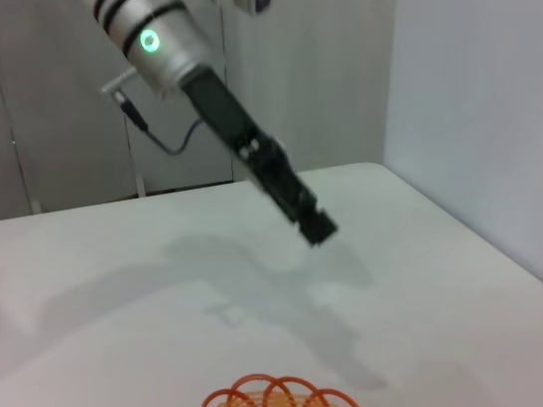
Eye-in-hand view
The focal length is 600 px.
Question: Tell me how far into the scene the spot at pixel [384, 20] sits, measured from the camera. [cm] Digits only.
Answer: 110.4

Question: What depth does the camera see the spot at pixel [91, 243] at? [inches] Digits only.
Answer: 27.2

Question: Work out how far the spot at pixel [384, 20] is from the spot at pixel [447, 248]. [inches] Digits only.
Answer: 22.3

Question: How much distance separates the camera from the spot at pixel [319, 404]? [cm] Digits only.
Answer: 41.3

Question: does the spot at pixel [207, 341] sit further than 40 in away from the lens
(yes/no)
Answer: no

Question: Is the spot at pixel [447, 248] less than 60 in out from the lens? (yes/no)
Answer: yes

